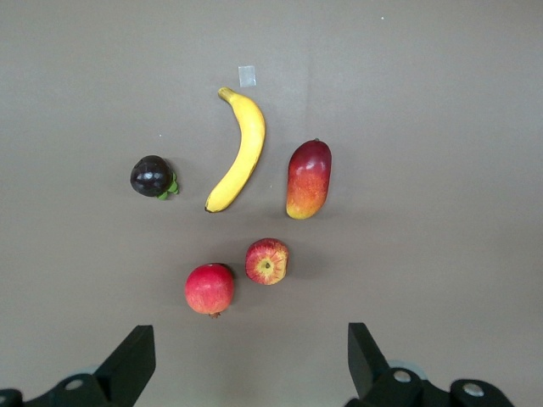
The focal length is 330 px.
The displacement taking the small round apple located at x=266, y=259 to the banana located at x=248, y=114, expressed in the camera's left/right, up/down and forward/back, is 27 millimetres to the left, 215 millimetres up and 14 millimetres back.
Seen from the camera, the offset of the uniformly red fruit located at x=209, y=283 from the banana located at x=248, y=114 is 60 millimetres to the left, 253 millimetres down and 19 millimetres forward.
